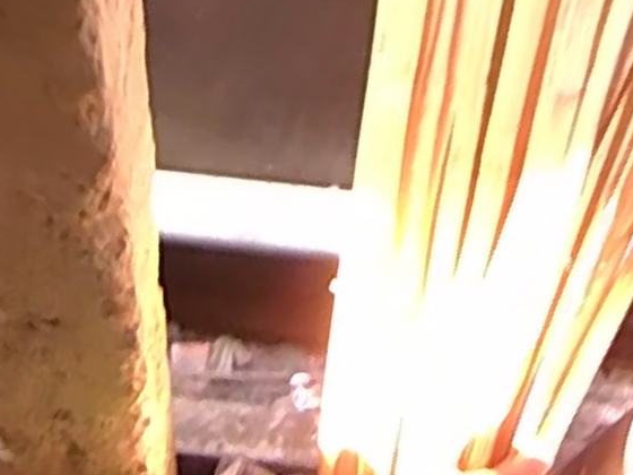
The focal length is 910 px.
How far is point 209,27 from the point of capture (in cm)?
119.9

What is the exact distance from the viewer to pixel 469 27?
0.661 metres

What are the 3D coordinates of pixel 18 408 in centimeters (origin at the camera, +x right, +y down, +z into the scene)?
(-19.4, 11.2, 57.1)

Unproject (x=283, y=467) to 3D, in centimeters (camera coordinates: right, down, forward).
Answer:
(-4.4, 29.6, 116.4)

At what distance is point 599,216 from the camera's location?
2.075 feet

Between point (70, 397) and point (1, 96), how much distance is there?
0.942ft

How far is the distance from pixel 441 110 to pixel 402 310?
0.513ft

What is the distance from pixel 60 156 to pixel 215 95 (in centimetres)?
98.2

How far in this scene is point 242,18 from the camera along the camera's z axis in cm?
117.4

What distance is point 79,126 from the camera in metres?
0.315

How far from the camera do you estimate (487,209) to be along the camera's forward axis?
0.712 metres

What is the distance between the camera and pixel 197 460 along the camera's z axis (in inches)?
45.47

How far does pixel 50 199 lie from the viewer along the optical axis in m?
0.356

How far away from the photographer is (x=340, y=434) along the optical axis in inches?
31.23

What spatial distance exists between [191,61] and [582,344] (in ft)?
2.290

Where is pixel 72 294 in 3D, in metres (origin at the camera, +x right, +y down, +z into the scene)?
(-0.117, 0.027, 0.426)
